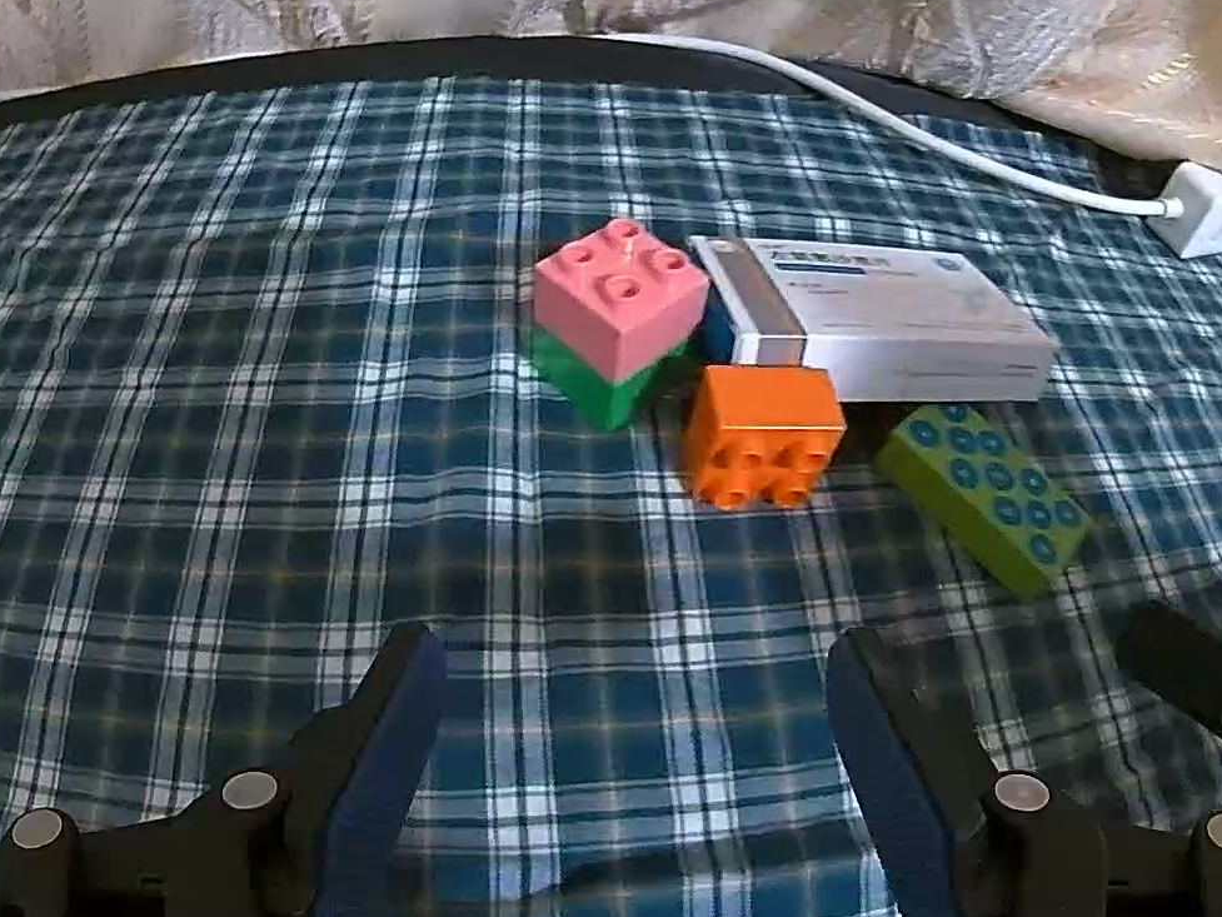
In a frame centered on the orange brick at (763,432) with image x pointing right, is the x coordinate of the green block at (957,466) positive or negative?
positive
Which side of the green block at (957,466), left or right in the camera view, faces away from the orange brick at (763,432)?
right
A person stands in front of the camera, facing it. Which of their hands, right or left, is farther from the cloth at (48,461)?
left
